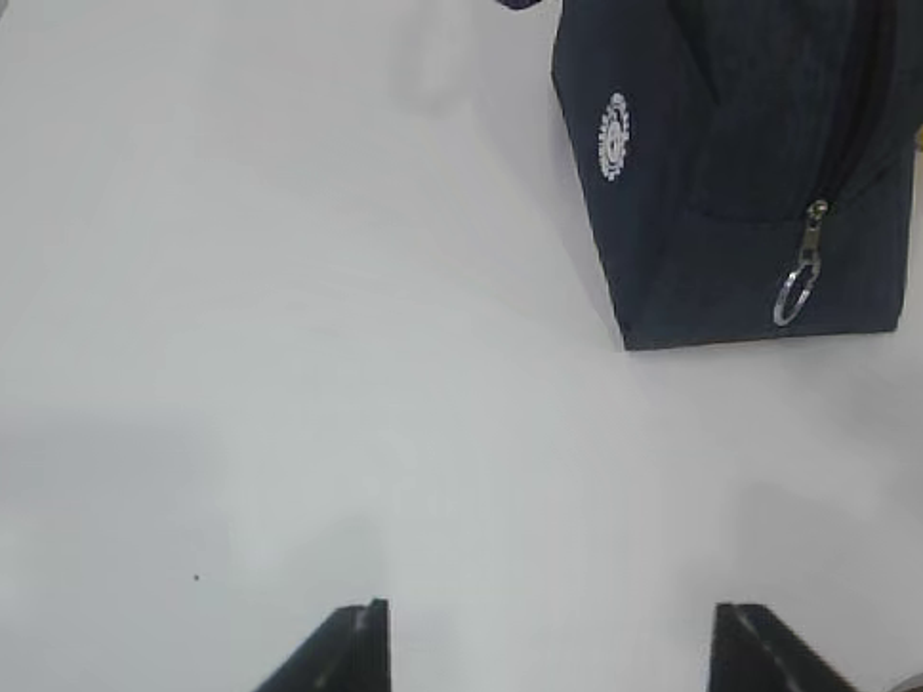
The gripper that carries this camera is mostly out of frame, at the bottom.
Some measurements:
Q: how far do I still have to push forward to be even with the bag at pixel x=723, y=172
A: approx. 25.3 cm
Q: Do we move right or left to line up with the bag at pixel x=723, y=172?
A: right
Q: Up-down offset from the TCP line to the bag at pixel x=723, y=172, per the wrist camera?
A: 3.6 cm up
